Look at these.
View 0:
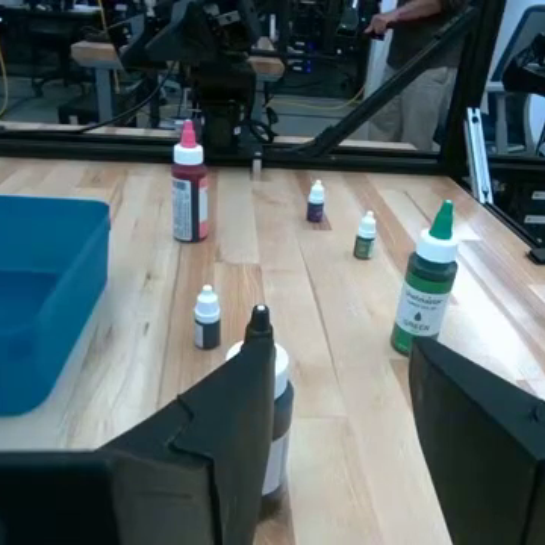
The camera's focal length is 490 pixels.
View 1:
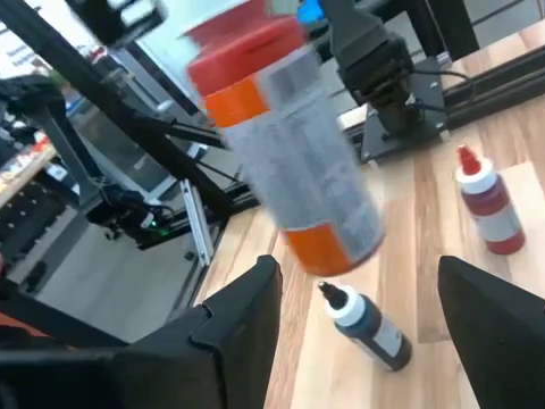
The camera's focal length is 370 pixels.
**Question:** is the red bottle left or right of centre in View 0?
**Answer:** left

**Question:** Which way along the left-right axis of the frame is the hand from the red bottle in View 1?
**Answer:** left

